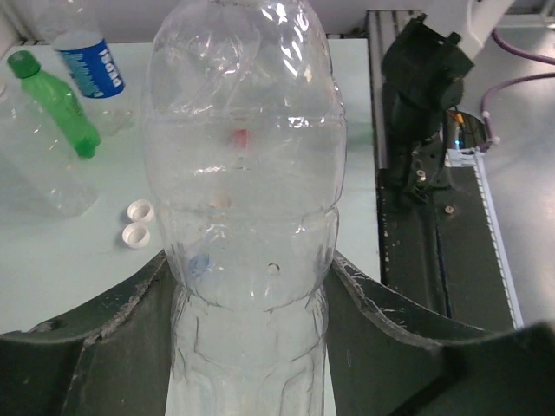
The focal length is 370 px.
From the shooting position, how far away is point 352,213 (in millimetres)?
463

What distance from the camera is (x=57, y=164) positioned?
0.416m

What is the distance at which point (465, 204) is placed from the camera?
17.93 inches

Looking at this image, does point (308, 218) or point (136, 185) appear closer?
point (308, 218)

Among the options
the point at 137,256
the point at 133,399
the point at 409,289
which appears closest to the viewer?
the point at 133,399

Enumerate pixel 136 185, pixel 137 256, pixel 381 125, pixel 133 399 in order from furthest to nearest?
pixel 381 125 → pixel 136 185 → pixel 137 256 → pixel 133 399

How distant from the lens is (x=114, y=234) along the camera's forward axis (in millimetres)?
464

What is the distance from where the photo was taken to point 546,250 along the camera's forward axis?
16.55 inches

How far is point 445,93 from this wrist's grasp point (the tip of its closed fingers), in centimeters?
34.8

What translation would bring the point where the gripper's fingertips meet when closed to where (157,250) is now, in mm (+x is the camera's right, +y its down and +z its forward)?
(-138, 33, 300)

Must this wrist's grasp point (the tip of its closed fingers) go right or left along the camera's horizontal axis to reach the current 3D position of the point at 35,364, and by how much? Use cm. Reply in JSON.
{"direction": "left", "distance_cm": 2.2}

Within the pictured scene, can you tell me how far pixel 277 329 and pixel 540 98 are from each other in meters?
0.621

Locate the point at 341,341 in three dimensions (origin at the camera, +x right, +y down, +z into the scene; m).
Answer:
(0.019, 0.040, 0.112)

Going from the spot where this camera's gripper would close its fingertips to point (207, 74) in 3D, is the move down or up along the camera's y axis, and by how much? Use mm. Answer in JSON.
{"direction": "up", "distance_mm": 50}

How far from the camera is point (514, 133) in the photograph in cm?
51.8

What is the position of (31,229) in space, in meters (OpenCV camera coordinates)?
(-0.327, 0.028, 0.477)

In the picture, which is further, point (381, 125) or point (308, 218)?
point (381, 125)

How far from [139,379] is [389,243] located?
0.386 metres

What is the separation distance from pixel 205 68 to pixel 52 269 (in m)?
0.452

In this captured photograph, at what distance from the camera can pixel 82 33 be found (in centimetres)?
44.5

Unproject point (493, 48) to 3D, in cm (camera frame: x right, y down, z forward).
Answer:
(35.6, -26.4, 62.7)

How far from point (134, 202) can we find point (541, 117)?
56.9 cm

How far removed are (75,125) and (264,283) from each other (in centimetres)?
50.3

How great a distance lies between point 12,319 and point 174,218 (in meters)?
0.439

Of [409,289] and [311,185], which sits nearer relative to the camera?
[311,185]

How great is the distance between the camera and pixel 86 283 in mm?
428

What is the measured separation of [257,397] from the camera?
0.351 feet
